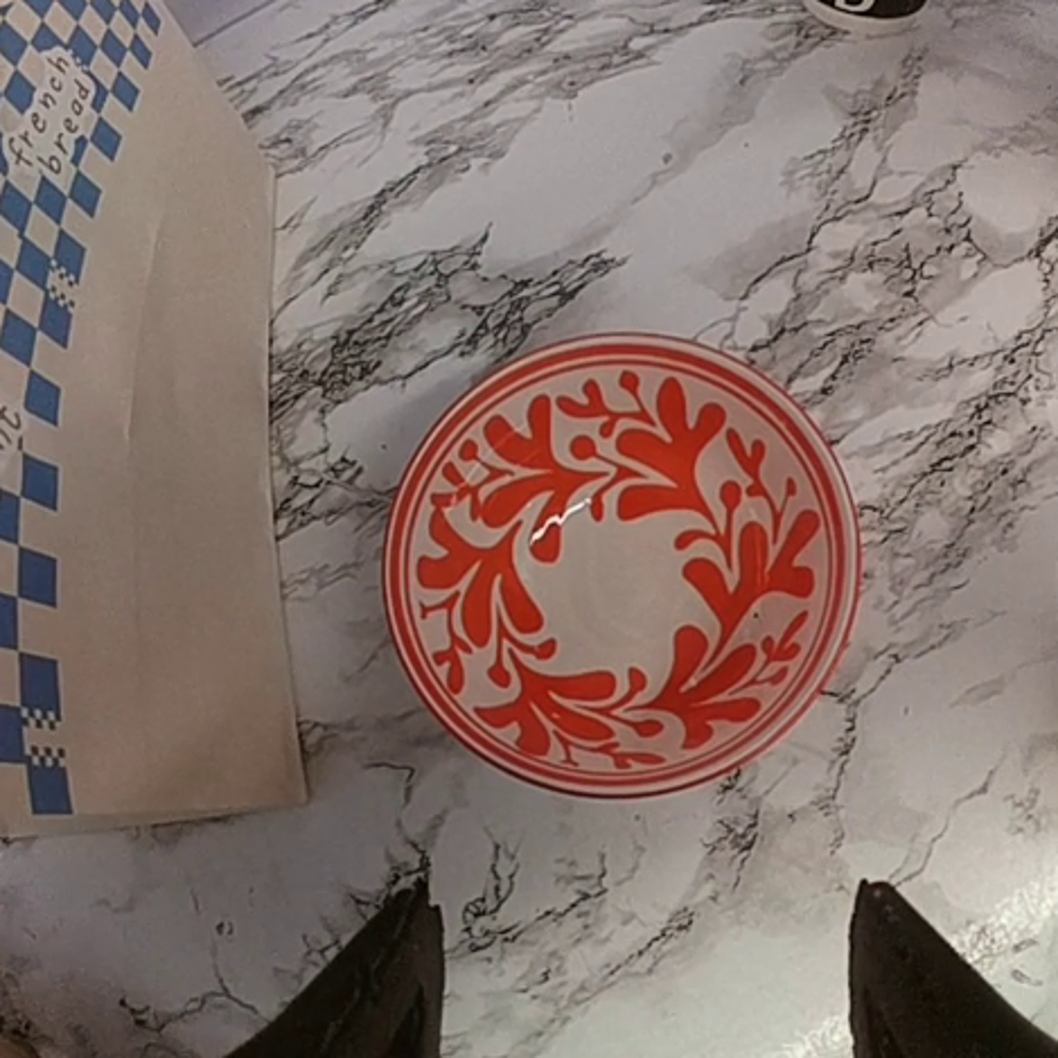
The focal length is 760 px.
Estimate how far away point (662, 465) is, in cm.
22.1
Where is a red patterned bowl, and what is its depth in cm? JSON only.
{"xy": [626, 560], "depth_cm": 22.2}
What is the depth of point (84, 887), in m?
0.214
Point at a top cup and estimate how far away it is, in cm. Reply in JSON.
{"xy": [856, 3], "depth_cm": 28.7}
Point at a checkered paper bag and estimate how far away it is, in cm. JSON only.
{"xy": [93, 646], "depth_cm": 14.4}
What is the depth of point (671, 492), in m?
0.223
